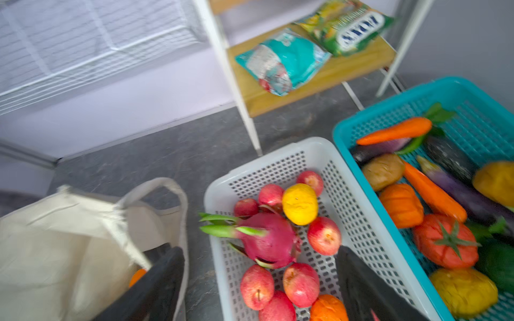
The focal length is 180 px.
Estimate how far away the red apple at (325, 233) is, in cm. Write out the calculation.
Actual size ≈ 5.9 cm
Opposite edges: (316, 251), (332, 220)
Size in the image = √((332 - 316)² + (251 - 220)²) = 35 px
Distance from the camera = focal length · actual size / size in the image = 180 · 5.9 / 35 = 30.3 cm
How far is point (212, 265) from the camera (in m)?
0.395
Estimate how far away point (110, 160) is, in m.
0.595
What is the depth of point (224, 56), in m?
0.223
